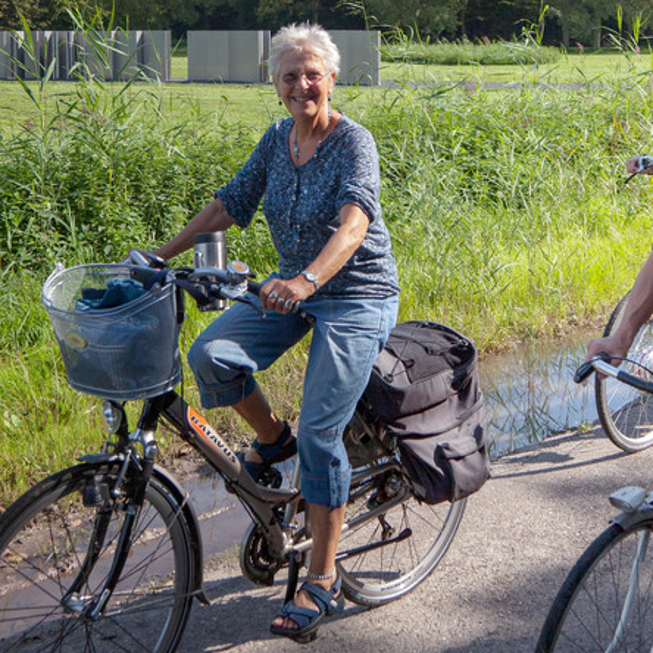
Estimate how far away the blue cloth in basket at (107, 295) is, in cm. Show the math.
Edges: (76, 308), (142, 284)
Actual span ≈ 18.8 cm
Apparent span = √((142 − 76)² + (308 − 284)²) = 70 px
Focal length ≈ 1150 px
Distance = focal length × actual span ÷ apparent span = 1150 × 18.8 ÷ 70 = 308.9 cm
